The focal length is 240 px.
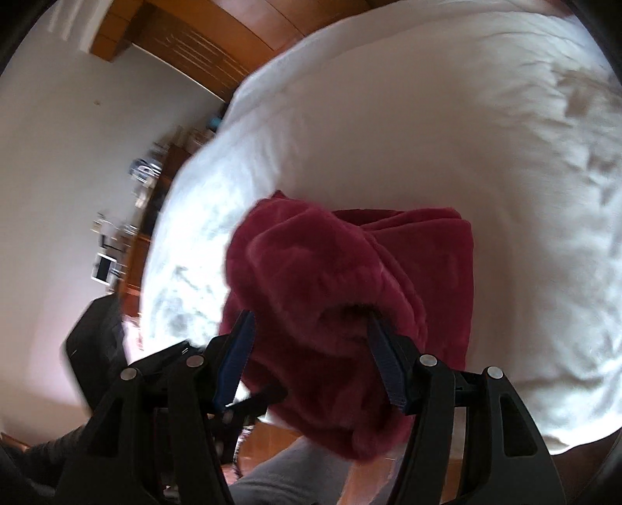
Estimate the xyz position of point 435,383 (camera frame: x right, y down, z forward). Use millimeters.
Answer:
(40, 41, 61)

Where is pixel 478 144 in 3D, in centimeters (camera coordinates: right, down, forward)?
(20.3, -13.4, 21.4)

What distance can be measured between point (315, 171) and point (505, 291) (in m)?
0.32

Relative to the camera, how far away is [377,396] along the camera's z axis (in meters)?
0.11

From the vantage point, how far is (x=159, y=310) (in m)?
0.70

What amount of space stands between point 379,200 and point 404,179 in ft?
0.14

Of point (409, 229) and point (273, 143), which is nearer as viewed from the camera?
point (409, 229)

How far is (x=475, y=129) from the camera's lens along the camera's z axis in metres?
0.22

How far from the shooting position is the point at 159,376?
6.9 centimetres

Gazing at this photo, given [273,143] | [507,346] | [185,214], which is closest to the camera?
[507,346]

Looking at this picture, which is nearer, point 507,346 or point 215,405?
point 215,405

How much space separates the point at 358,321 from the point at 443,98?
13.28 inches

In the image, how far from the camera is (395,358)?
0.08 metres

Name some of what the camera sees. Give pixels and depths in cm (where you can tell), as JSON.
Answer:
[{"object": "duvet", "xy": [427, 128], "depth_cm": 26.4}, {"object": "pants", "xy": [350, 295]}, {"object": "white wall", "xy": [78, 155]}]

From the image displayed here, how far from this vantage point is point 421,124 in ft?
0.89

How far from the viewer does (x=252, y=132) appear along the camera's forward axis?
560 mm

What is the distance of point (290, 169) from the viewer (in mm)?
414

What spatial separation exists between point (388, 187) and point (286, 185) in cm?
18.9
